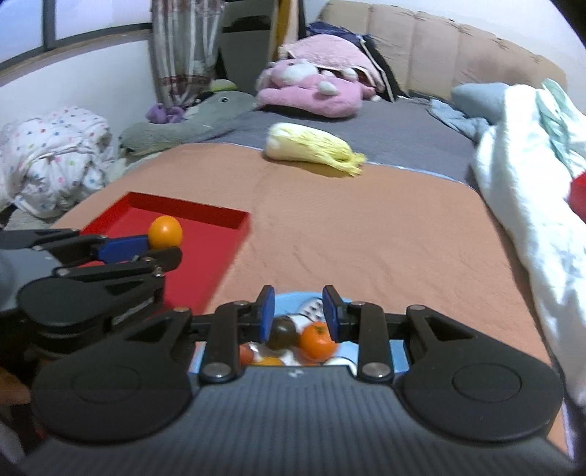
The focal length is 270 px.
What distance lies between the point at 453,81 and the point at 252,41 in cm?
136.7

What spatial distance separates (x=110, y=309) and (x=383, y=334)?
106mm

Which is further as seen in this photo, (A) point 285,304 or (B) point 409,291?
(B) point 409,291

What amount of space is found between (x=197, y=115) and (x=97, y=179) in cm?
64.2

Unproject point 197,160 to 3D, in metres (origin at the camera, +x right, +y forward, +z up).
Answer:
(-0.226, 0.577, 0.148)

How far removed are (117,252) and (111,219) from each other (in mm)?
272

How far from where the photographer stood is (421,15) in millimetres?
1261

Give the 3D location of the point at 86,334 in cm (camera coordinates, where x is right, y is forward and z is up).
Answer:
(-8.4, 7.7, -4.3)

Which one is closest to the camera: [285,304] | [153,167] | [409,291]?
[285,304]

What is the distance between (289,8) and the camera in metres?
1.08

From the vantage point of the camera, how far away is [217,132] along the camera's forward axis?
71.2cm

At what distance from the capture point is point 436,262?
1.148 feet

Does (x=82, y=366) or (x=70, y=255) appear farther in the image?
(x=70, y=255)

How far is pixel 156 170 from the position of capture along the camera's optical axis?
53.7cm

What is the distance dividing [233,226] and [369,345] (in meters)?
0.35

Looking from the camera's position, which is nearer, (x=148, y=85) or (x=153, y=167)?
(x=153, y=167)

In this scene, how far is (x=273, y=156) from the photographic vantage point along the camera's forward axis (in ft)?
1.89

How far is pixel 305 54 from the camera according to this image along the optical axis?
1.12 m

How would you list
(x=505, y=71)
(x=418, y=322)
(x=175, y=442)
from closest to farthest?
(x=175, y=442) < (x=418, y=322) < (x=505, y=71)

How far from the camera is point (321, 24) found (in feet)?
4.42

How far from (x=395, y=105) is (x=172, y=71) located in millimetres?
1261

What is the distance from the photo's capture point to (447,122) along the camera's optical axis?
1.00 metres

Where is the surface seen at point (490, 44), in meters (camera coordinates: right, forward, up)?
(1.292, 1.155, 1.213)
